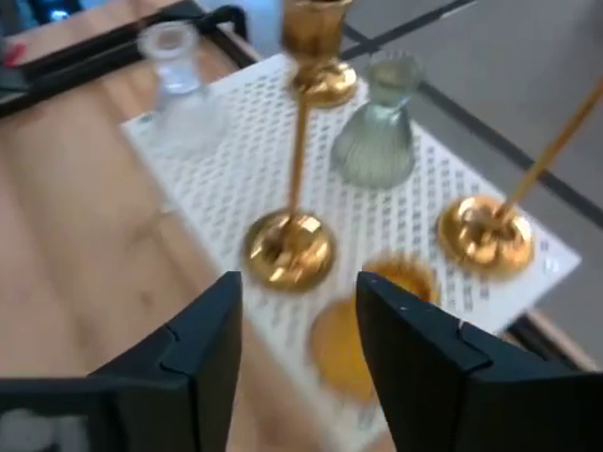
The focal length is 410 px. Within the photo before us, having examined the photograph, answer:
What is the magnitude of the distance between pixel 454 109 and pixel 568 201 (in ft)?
1.885

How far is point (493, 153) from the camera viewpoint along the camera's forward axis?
1669 millimetres

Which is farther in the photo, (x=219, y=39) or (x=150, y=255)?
(x=219, y=39)

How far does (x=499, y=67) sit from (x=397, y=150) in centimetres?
197.1

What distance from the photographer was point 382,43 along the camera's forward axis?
2.023 meters

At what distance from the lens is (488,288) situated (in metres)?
0.285

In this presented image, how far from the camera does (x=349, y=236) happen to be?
0.304 meters

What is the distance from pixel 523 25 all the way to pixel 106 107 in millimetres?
2265

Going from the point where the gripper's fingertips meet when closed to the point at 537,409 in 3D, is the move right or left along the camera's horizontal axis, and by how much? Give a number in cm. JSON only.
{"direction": "right", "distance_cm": 2.5}

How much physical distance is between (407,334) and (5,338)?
17.65 inches

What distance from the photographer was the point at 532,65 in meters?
1.964

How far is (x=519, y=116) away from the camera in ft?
5.852

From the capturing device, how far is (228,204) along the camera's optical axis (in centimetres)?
31.4

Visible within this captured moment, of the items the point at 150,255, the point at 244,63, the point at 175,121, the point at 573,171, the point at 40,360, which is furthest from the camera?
the point at 573,171

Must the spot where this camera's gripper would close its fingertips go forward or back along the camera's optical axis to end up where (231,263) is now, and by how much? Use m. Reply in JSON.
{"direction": "forward", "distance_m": 0.177}

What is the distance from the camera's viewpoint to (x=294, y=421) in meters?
0.359

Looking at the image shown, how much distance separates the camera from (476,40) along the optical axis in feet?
6.749

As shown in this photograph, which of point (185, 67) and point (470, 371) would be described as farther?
point (185, 67)

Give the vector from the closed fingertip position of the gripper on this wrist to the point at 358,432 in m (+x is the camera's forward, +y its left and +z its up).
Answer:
(0.124, -0.030, -0.100)

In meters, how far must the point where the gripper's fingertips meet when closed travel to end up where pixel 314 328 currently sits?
0.159

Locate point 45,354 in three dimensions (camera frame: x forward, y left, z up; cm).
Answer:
(37.5, 25.0, -12.6)

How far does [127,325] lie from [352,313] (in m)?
0.248

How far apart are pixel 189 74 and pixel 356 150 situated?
13.9 cm

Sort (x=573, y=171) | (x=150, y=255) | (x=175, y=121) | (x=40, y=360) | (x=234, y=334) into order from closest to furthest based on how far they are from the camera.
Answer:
(x=234, y=334) → (x=175, y=121) → (x=40, y=360) → (x=150, y=255) → (x=573, y=171)

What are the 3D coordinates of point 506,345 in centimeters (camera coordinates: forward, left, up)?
(6.8, -3.3, -2.0)

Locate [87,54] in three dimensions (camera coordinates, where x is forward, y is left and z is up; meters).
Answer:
(0.596, 0.331, 0.265)

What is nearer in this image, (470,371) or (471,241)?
(470,371)
